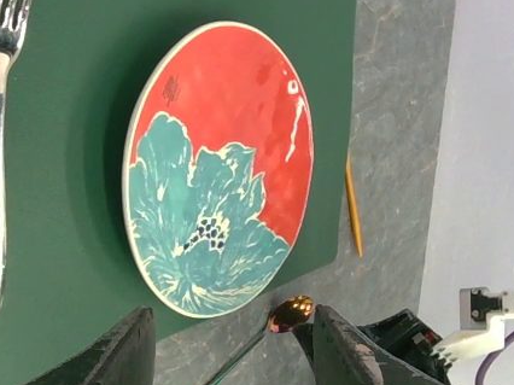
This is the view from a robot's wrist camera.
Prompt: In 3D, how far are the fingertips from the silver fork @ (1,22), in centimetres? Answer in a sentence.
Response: The silver fork @ (1,22) is located 20.8 centimetres from the end effector's fingertips.

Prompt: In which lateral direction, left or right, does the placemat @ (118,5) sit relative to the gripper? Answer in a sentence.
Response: With the gripper as reference, the placemat @ (118,5) sits to the left.

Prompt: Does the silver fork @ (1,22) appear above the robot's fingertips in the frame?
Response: Yes.

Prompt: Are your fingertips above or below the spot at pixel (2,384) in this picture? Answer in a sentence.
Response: In the picture, the fingertips are above the spot at pixel (2,384).

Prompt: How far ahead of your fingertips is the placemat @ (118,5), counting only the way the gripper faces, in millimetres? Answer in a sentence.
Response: Moving straight along its axis, the tool tip reaches the level of the placemat @ (118,5) after 233 millimetres.

